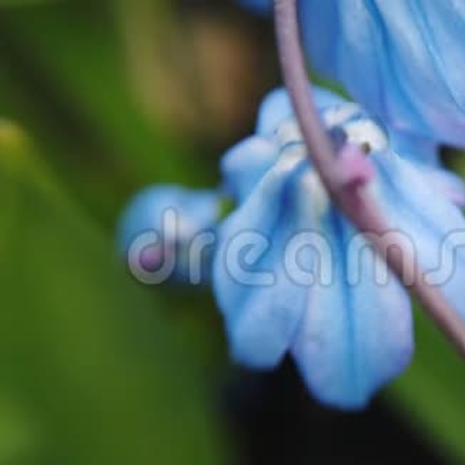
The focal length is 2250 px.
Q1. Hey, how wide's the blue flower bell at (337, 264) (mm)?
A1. 16 millimeters or so.

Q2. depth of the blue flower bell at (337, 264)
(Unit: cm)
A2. Somewhere near 14 centimeters.

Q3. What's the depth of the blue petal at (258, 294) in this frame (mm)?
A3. Close to 136 millimeters.

